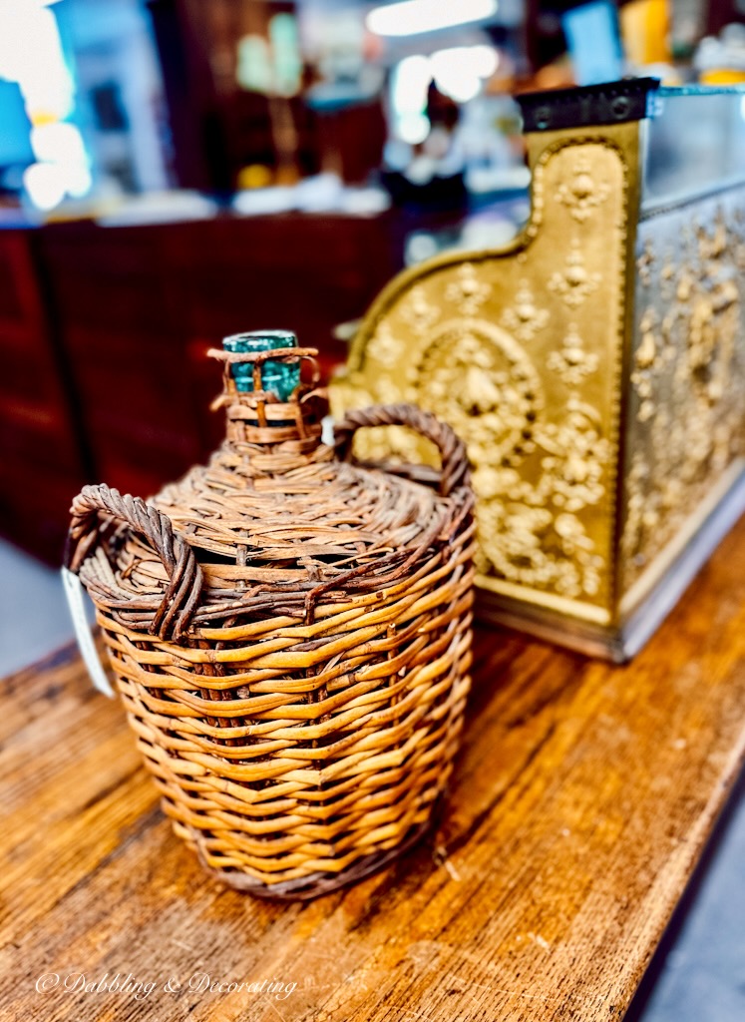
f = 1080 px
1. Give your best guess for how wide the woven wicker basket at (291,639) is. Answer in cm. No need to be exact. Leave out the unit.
23
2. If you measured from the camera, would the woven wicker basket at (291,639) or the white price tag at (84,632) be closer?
woven wicker basket
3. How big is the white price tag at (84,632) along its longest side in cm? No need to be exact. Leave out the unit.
9
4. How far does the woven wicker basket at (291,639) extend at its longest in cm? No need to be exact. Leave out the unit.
35
